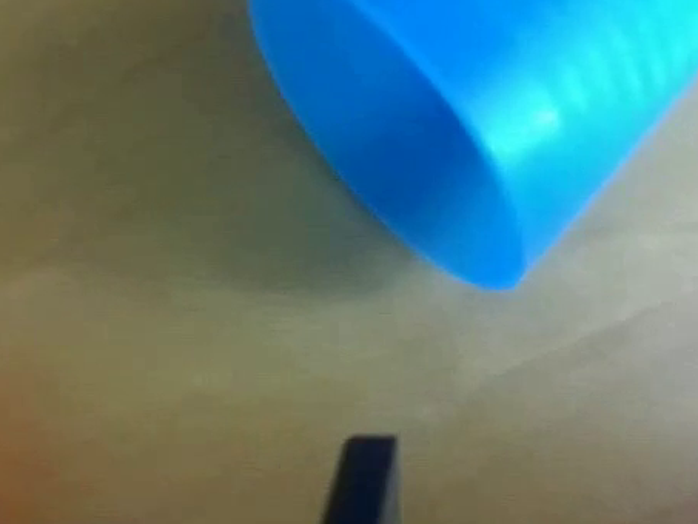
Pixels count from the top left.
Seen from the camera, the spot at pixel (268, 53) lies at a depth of 240 millimeters.
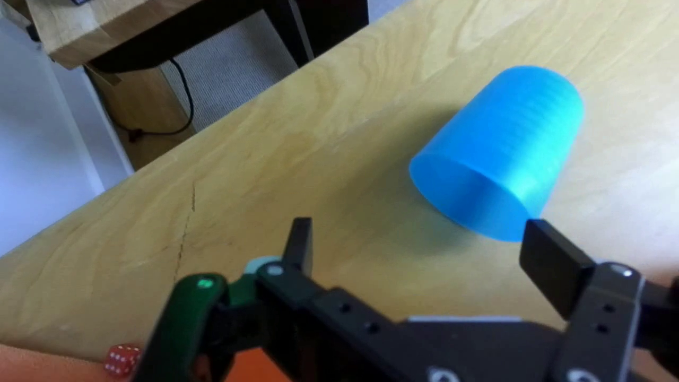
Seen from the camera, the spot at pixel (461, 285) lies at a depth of 246 millimeters.
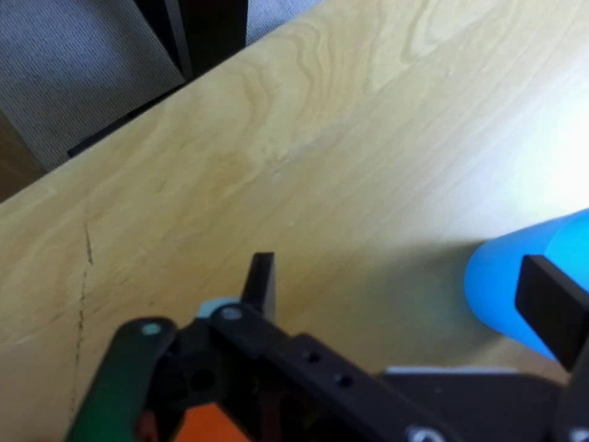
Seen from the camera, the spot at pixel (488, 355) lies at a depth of 271 millimeters.
